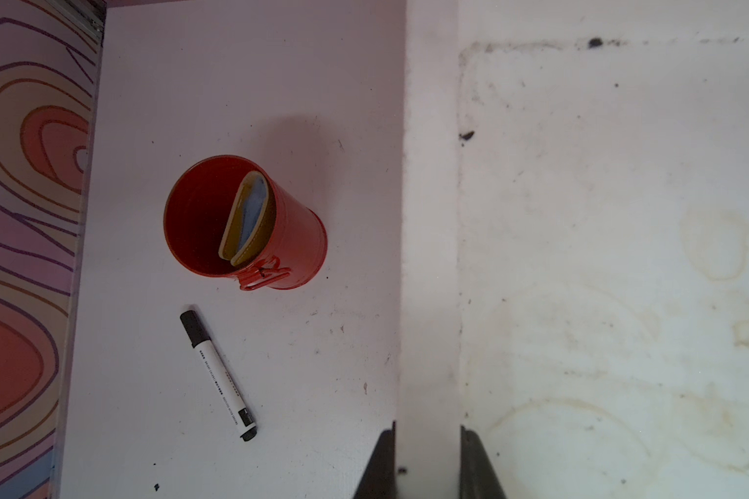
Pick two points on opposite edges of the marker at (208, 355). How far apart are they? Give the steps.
Actual size: about 14.7 cm
Edges: (185, 312), (252, 437)
Size in pixels = sqrt((252 - 185)^2 + (437 - 312)^2) = 142 px
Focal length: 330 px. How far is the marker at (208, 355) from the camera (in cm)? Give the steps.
Depth = focal length * actual size / size in pixels = 330 * 14.7 / 142 = 34.2 cm
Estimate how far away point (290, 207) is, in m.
0.287
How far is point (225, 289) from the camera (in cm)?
36.9
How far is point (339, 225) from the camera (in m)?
0.371
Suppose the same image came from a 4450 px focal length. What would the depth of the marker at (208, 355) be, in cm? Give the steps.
Depth = focal length * actual size / size in pixels = 4450 * 14.7 / 142 = 460.7 cm
